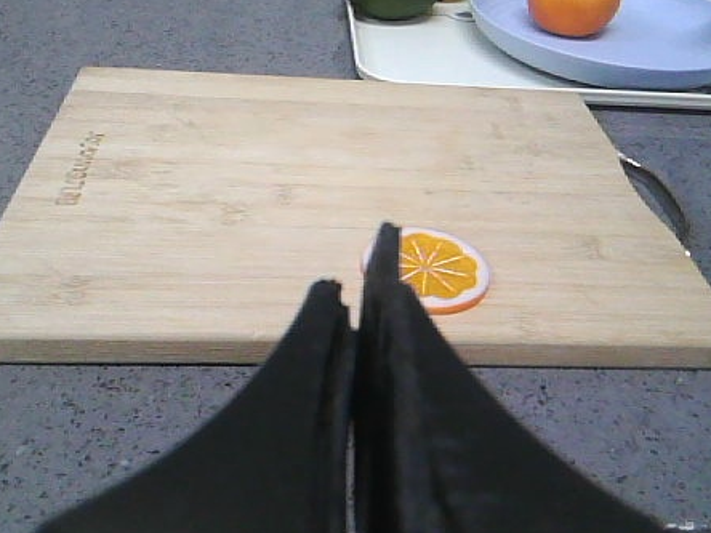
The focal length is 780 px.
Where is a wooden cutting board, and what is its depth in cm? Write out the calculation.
Location: (181, 207)
Opposite edges: (4, 214), (658, 219)
Size in pixels = sqrt((658 - 4)^2 + (219 - 214)^2) = 654 px
True size ≈ 32.4 cm
Depth = focal length * true size / size in pixels = 780 * 32.4 / 654 = 38.6 cm
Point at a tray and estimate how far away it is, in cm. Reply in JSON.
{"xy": [441, 50], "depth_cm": 61.9}
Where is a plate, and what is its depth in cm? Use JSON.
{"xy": [668, 39], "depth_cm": 68.0}
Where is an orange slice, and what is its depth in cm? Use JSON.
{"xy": [444, 271], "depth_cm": 35.3}
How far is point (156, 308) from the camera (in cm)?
32.4
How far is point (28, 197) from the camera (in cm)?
38.0
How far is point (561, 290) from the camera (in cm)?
35.7
